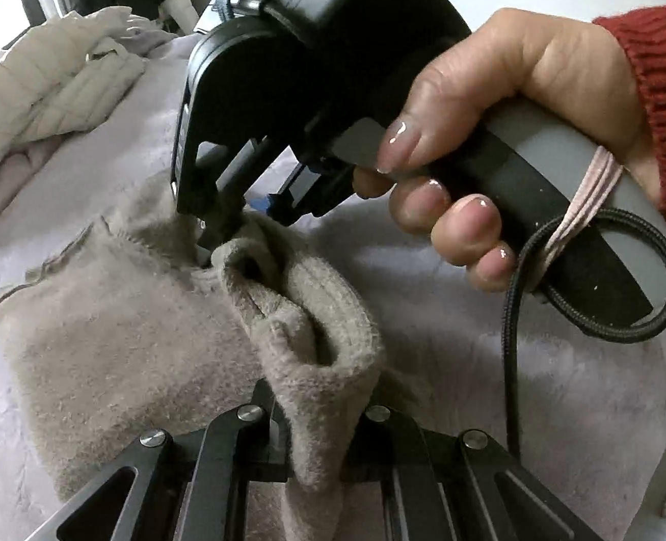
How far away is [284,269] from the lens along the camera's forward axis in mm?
150

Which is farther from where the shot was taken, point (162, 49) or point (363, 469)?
point (162, 49)

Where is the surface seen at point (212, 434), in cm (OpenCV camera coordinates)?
(-3.0, 4.2, 6.8)

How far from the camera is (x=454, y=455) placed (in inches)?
2.60

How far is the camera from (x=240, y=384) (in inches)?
4.82

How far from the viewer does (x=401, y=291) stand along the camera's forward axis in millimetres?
181

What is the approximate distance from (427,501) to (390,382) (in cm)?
10.2

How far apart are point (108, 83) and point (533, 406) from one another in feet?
2.31

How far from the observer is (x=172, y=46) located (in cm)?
47.6

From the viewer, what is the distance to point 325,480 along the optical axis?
0.07 m

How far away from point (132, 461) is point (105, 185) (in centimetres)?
34.8

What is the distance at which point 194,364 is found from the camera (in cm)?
12.5

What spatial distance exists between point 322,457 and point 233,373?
6.9 cm

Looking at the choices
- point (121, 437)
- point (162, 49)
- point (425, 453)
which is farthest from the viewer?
point (162, 49)

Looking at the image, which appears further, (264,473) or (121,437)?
(121,437)

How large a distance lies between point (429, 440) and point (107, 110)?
0.61 metres

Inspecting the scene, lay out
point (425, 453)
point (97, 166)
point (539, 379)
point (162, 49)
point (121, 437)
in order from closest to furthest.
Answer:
point (425, 453)
point (121, 437)
point (539, 379)
point (97, 166)
point (162, 49)

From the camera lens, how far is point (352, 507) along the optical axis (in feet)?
0.39

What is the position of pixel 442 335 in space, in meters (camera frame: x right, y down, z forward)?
(0.061, 0.036, 0.165)

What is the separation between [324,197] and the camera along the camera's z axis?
0.517 ft

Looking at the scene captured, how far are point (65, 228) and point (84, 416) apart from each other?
0.27 m

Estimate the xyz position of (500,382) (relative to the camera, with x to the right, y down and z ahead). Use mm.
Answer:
(95, 63, 150)

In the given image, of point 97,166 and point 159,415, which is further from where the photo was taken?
point 97,166
